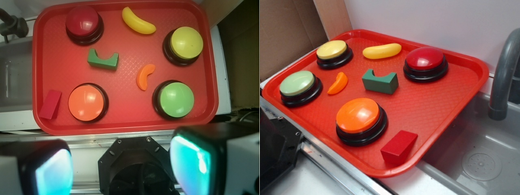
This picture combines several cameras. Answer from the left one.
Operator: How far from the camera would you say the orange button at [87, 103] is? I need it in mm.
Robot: 263 millimetres
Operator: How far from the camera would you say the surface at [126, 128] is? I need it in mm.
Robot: 284 millimetres
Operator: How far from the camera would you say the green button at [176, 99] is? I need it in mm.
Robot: 261 millimetres
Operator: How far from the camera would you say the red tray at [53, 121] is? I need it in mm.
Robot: 292 millimetres
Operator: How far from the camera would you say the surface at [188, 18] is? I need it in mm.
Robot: 309 millimetres
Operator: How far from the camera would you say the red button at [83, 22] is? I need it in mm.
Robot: 271 millimetres
